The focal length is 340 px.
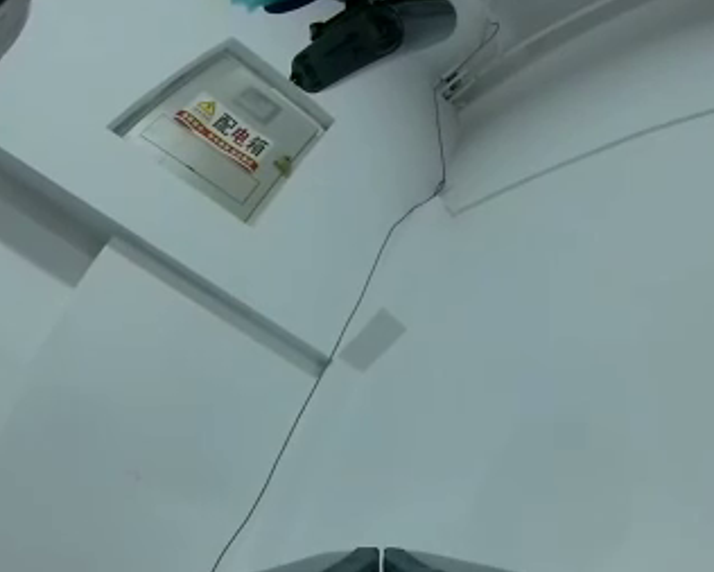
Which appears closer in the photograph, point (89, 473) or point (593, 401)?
point (593, 401)

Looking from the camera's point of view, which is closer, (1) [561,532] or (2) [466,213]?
(1) [561,532]

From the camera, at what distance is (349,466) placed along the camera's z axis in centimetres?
80.3

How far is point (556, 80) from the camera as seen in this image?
1.24m

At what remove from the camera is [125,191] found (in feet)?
2.57

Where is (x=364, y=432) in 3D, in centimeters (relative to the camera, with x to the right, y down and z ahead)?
(1.8, 38.2, 83.6)

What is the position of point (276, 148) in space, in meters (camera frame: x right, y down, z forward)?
(-0.253, -0.443, 1.095)

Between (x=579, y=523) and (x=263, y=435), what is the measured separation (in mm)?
757

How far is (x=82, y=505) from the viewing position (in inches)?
21.77

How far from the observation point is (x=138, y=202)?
2.608 feet

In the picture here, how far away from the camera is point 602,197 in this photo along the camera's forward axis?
0.69 metres

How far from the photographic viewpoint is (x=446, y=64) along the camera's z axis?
63.96 inches

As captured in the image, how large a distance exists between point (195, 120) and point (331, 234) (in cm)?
52.9

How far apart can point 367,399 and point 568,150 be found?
3.072 ft

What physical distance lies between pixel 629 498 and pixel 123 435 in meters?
0.98

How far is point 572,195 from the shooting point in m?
0.78

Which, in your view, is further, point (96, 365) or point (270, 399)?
point (270, 399)

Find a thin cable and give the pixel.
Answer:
(312, 392)
